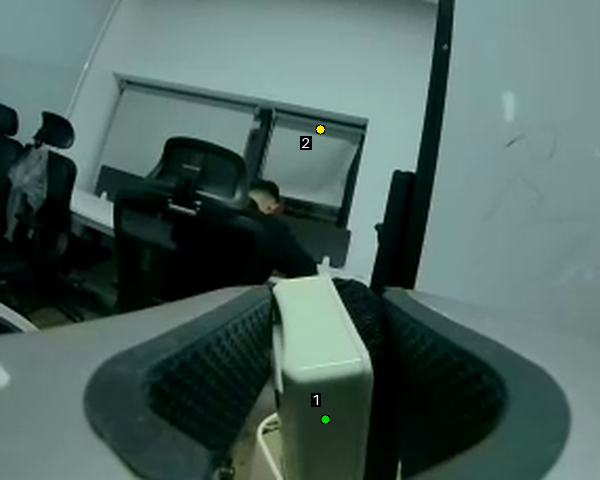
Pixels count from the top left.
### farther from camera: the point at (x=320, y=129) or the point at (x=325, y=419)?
the point at (x=320, y=129)

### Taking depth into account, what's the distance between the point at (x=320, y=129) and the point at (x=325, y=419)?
90.1 inches

